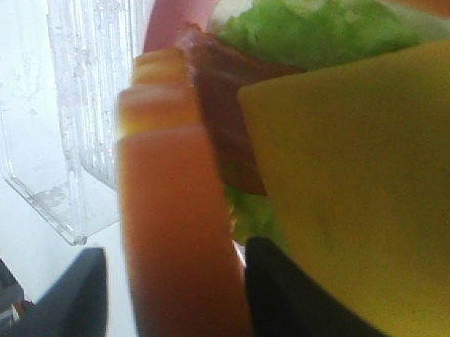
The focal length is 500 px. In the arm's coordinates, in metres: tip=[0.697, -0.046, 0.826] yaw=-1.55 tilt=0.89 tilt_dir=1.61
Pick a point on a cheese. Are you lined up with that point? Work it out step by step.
Cheese: at (359, 186)
Going straight down, the gripper lands at: (317, 203)
Gap right in the image ≈ 0.013 m
Gap up in the image ≈ 0.012 m
Image right, in the arm's axes = (cos(yaw), sin(yaw)) = (cos(-1.55), sin(-1.55)) = (0.021, -1.000)
Image up, in the arm's axes = (-sin(yaw), cos(yaw)) = (1.000, 0.021)
Move = gap right * image right + gap up * image up = 0.013 * (0.021, -1.000) + 0.012 * (1.000, 0.021) = (0.012, -0.013) m
Goal = tip + move = (0.697, -0.046) + (0.012, -0.013) = (0.709, -0.059) m
Length of the move = sqrt(0.012^2 + (-0.013)^2) = 0.018 m
Lined up (within 0.02 m)? 0.018 < 0.02, so yes
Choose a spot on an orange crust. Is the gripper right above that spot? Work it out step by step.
Orange crust: at (183, 288)
Going straight down, the gripper lands at: (317, 203)
Gap right in the image ≈ 0.017 m, ignoring height (the point only appears left of the landing spot because of the viewpoint)
Gap up in the image ≈ 0.013 m, ignoring height (the point only appears below the landing spot because of the viewpoint)
Image right, in the arm's axes = (cos(yaw), sin(yaw)) = (cos(-1.55), sin(-1.55)) = (0.021, -1.000)
Image up, in the arm's axes = (-sin(yaw), cos(yaw)) = (1.000, 0.021)
Move = gap right * image right + gap up * image up = 0.017 * (0.021, -1.000) + 0.013 * (1.000, 0.021) = (0.013, -0.017) m
Goal = tip + move = (0.697, -0.046) + (0.013, -0.017) = (0.710, -0.063) m
Length of the move = sqrt(0.013^2 + (-0.017)^2) = 0.021 m
Lined up (within 0.02 m)? 0.021 >= 0.02, so no
